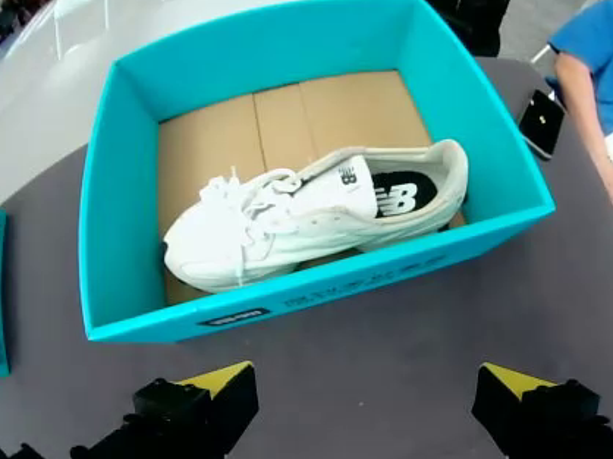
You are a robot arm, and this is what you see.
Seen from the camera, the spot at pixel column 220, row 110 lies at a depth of 15.4 inches.
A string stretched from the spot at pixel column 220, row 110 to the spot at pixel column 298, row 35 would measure 5.6 inches.
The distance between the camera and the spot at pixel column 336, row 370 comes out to 11.3 inches.
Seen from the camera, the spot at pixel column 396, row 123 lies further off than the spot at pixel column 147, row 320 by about 7.6 inches.
